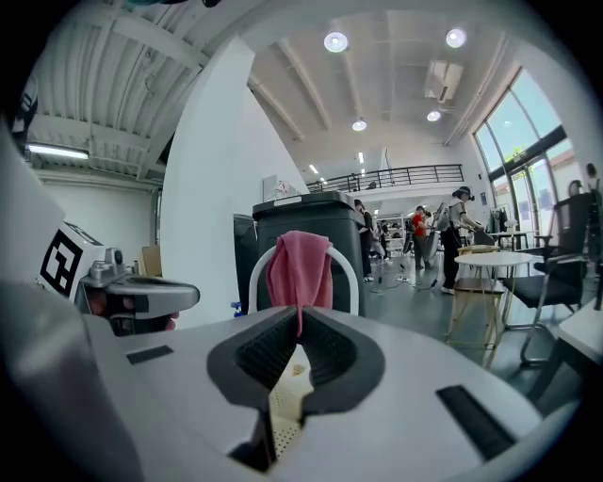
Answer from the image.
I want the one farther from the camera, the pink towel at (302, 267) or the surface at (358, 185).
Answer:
The surface at (358, 185) is farther.
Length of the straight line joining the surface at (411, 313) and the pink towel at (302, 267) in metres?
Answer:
Looks like 1.839 meters.
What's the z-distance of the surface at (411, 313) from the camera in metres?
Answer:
1.292 meters, roughly.
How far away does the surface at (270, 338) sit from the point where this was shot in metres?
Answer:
About 0.072 meters.
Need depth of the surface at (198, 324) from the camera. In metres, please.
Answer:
Approximately 0.369 meters.
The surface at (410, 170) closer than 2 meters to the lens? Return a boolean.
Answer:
False
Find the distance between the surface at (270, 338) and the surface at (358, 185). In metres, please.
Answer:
6.083 meters
